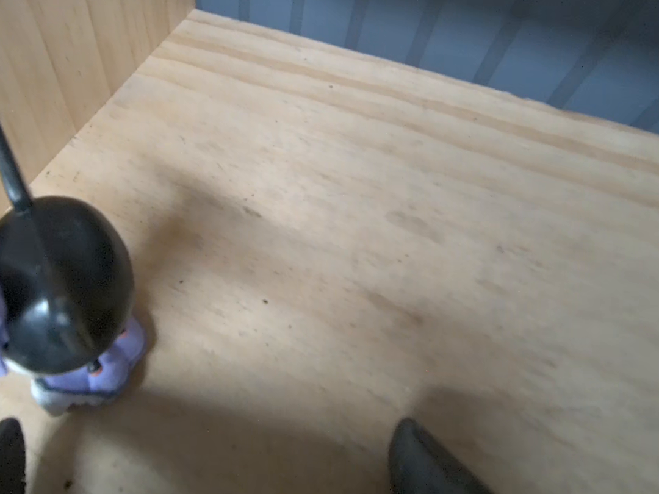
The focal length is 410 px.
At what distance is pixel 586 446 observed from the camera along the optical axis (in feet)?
0.400

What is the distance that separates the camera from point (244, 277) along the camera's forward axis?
0.123 metres

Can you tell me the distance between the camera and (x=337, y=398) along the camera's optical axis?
11.3 centimetres

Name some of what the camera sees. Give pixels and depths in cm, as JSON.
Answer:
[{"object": "shelf", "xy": [403, 230], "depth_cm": 14.2}, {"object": "figurine", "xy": [56, 293], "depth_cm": 6.6}]

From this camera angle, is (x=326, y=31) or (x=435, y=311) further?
(x=326, y=31)

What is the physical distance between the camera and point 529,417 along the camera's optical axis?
0.400ft

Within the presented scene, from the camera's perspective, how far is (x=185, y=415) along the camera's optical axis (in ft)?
0.333

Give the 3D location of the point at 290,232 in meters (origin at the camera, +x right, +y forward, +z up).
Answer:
(-0.013, 0.134, 0.005)

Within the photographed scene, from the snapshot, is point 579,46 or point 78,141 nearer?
point 78,141

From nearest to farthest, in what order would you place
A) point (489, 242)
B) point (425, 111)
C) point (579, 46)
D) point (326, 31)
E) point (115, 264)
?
point (115, 264) → point (489, 242) → point (425, 111) → point (579, 46) → point (326, 31)

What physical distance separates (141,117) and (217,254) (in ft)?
0.219

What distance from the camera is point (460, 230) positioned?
0.147 m

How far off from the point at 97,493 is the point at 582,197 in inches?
6.51

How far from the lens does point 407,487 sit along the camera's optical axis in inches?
4.04

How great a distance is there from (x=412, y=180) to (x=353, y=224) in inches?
1.10

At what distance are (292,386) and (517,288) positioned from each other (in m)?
0.071

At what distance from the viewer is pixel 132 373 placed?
0.101 meters

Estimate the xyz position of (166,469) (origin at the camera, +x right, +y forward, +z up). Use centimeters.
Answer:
(-3.9, 9.5, -5.0)
